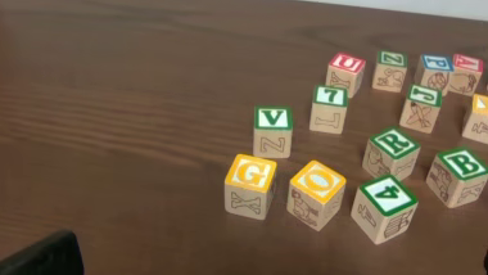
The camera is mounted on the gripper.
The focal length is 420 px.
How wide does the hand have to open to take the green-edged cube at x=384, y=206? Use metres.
0.042 metres

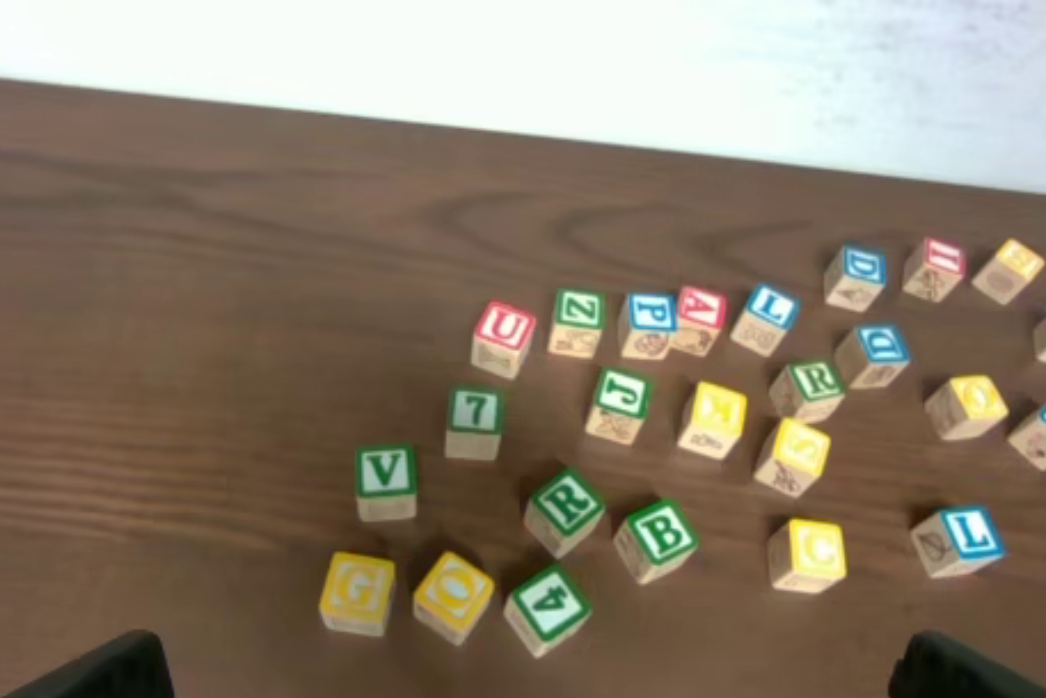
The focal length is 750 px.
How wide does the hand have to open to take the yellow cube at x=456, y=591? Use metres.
0.031 metres

